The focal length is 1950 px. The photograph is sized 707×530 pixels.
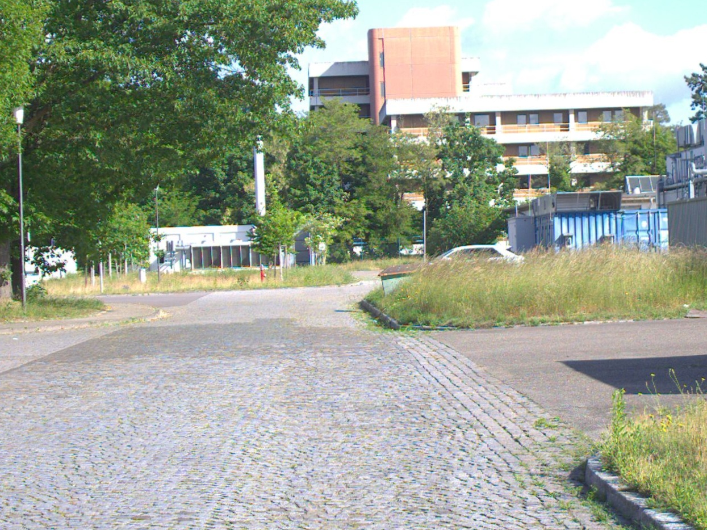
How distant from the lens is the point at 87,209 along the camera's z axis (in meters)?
59.5

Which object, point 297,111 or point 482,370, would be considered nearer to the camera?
point 482,370

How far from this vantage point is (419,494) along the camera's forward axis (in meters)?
12.2

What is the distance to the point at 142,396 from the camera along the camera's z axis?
2061 centimetres

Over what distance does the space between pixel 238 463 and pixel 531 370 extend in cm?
1029

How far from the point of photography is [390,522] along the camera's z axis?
36.0ft

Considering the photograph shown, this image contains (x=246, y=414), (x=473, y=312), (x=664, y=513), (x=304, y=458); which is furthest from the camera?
(x=473, y=312)

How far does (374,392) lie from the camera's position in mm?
20658

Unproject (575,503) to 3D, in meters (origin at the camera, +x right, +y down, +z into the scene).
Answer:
(1.36, 1.45, 11.86)

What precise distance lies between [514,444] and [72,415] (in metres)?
4.81

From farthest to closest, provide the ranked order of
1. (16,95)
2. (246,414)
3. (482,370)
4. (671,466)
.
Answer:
(16,95) → (482,370) → (246,414) → (671,466)

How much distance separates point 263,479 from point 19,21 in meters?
32.6

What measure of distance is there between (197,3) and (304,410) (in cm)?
3369

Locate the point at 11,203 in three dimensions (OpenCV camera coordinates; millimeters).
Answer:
(-9212, -1644, 52506)

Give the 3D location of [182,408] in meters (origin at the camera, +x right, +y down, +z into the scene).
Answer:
(-1.65, 1.38, 18.80)

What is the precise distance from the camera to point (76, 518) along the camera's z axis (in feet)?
36.2

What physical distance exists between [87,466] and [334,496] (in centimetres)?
247

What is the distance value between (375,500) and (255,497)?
0.74 m

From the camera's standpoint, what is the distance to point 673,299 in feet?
122

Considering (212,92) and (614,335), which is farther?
(212,92)

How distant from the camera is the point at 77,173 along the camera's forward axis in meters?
61.8

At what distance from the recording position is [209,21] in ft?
167

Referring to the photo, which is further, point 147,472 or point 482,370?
point 482,370
